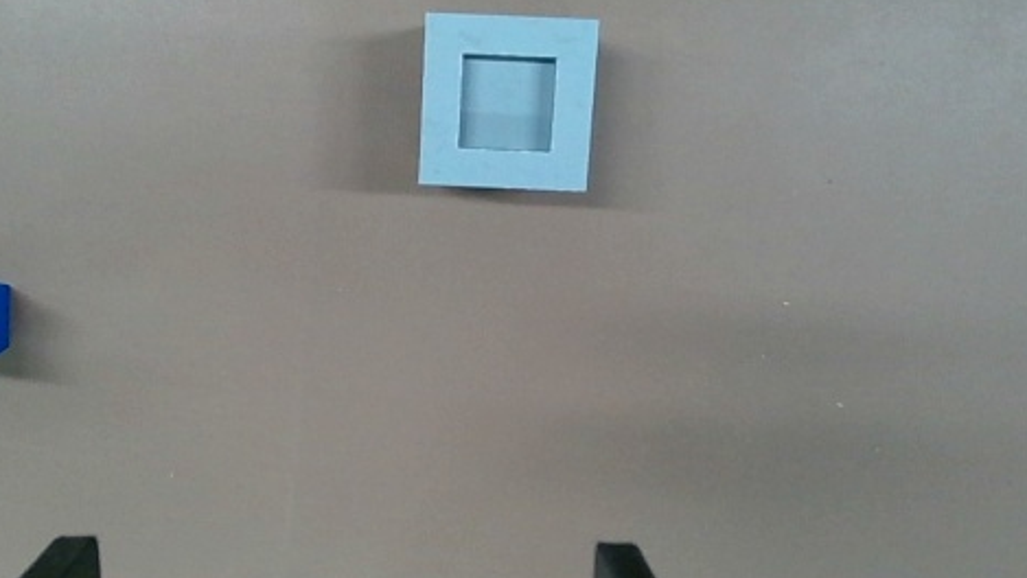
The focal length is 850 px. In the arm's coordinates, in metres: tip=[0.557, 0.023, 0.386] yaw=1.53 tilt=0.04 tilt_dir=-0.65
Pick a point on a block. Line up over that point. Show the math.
Block: at (509, 79)
Going straight down, the gripper lands at: (417, 234)
Error right in the picture ≈ 0.053 m
Error up in the picture ≈ 0.093 m
Picture right, in the arm's axes = (cos(yaw), sin(yaw)) = (cos(1.53), sin(1.53)) = (0.041, 0.999)
Picture up, in the arm's axes = (-sin(yaw), cos(yaw)) = (-0.999, 0.041)
Move = error right · picture right + error up · picture up = 0.053 · (0.041, 0.999) + 0.093 · (-0.999, 0.041) = (-0.091, 0.057) m
New position = tip + move = (0.557, 0.023) + (-0.091, 0.057) = (0.466, 0.080) m
Length of the move = √((-0.091)² + 0.057²) = 0.107 m
Lined up before the move (within 0.02 m)? 0.107 ≥ 0.02, so no
